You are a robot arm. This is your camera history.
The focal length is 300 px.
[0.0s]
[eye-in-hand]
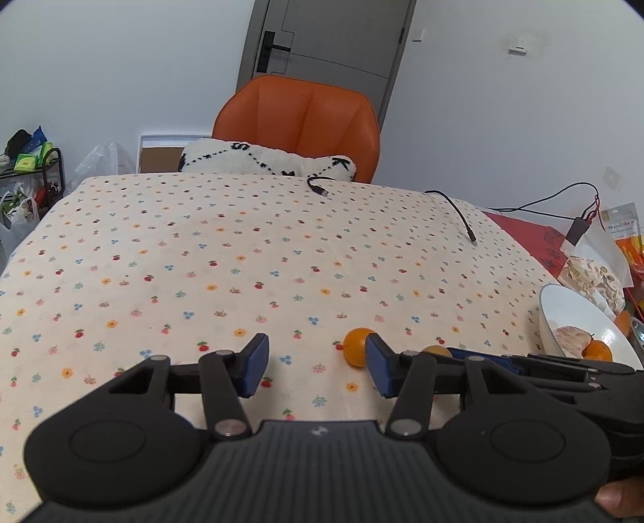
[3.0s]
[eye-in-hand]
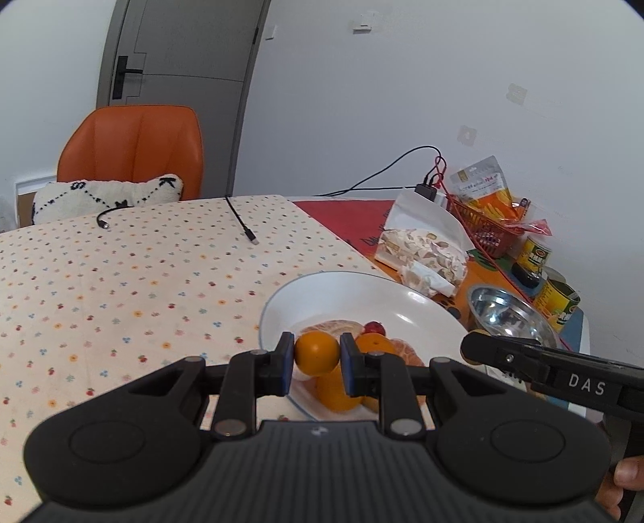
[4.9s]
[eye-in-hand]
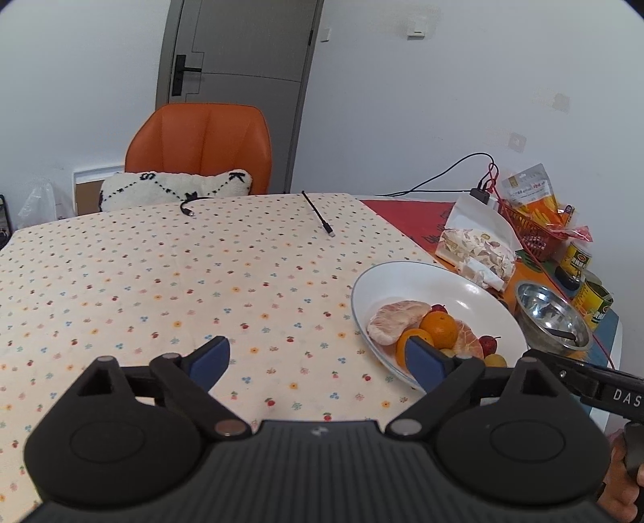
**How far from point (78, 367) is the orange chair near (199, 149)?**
Approx. 82.1 cm

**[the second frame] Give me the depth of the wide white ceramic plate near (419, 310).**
Approx. 30.7 cm

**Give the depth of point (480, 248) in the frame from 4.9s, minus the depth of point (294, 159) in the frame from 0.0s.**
-32.8 cm

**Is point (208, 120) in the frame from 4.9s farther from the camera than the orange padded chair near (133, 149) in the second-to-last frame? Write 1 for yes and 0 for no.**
1

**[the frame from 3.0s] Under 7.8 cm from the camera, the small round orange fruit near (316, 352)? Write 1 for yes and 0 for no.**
0

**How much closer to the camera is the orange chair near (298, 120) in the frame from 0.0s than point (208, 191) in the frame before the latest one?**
93.8 cm

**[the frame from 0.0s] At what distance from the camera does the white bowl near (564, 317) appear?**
Approx. 26.5 cm

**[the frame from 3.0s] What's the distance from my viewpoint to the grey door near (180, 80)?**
Approx. 123.9 cm

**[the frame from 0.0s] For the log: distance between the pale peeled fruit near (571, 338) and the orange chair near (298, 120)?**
Approx. 83.8 cm

